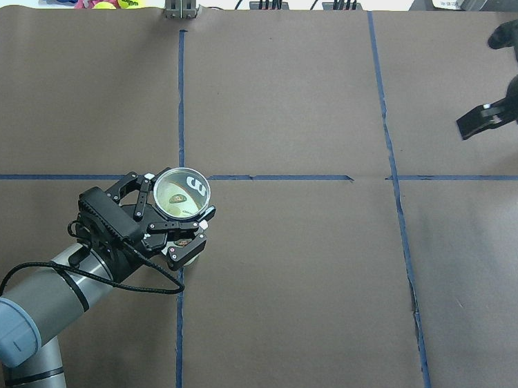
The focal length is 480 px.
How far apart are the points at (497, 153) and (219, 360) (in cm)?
66.4
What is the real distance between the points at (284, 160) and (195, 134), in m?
0.179
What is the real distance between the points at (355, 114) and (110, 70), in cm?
49.5
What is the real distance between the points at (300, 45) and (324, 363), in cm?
64.8
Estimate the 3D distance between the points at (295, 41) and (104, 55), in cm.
40.1
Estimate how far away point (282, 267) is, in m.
0.837
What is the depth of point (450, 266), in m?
0.839
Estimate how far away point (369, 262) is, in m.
0.845
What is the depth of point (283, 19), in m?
1.032
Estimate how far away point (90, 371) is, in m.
0.771
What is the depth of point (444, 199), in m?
0.889
